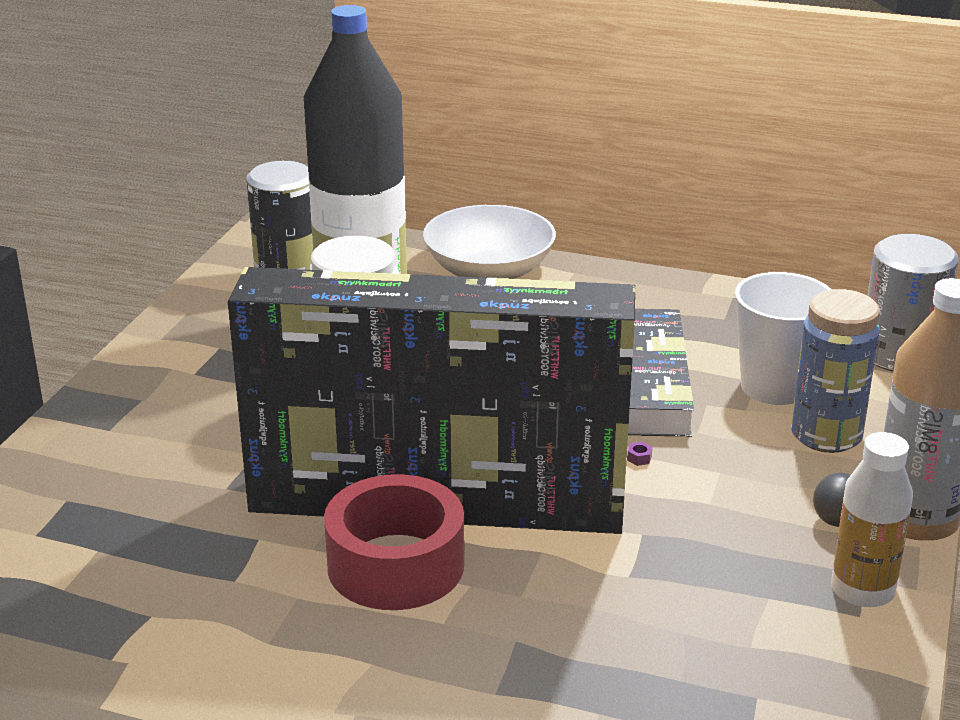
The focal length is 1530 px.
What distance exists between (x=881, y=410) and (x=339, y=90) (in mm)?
554

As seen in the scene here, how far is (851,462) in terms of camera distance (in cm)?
128.8

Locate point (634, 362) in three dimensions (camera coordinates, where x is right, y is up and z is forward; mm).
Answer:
(138, -2, 1373)

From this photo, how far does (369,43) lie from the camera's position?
1.346 metres

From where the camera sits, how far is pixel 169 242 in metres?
3.511

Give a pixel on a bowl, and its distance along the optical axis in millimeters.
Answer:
[489, 241], 1621 millimeters

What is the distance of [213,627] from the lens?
111.0 centimetres

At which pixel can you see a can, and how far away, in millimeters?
[906, 287], 1363 millimeters

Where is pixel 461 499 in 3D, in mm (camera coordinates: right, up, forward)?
(-14, -109, 1201)

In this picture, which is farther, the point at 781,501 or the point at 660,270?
the point at 660,270

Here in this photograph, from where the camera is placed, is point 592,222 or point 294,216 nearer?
point 294,216

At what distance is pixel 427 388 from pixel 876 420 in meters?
0.433

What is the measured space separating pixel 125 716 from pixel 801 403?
1.987 feet

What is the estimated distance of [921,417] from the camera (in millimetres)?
1144

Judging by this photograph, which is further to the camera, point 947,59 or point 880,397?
point 947,59

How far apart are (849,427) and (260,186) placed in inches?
23.61

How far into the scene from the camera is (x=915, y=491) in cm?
117.6

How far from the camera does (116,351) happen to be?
144.6 cm

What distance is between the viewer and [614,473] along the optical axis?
1.174 m
